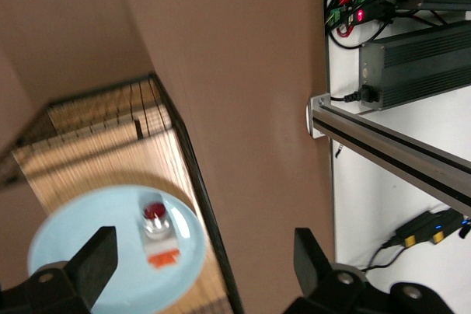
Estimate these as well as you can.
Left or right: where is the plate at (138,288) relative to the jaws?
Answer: left
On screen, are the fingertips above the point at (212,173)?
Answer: no
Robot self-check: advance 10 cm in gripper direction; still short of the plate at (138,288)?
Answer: yes
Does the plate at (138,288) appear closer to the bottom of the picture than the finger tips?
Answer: yes
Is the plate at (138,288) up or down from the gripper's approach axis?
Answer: down
